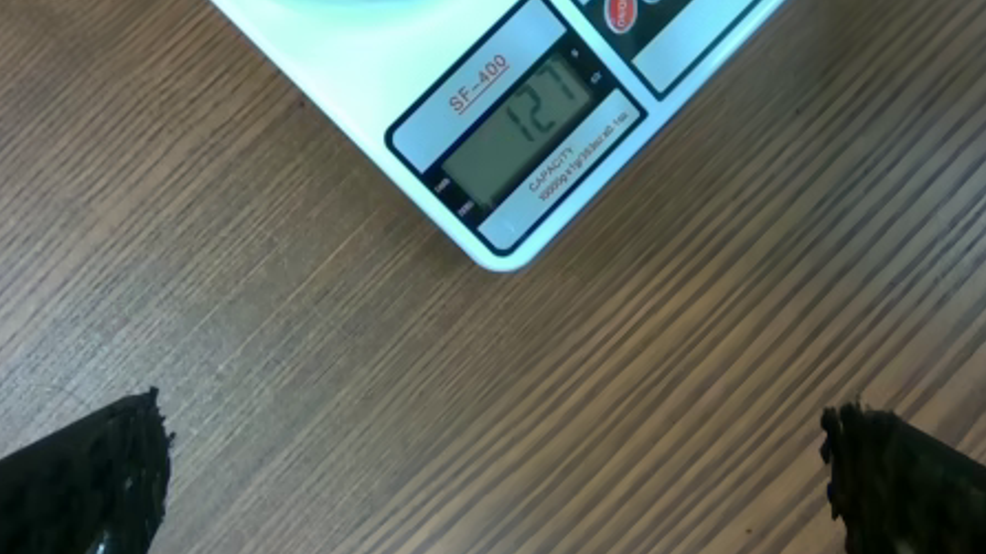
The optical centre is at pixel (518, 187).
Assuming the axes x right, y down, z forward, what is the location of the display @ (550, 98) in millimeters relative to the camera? [11, -28, 228]
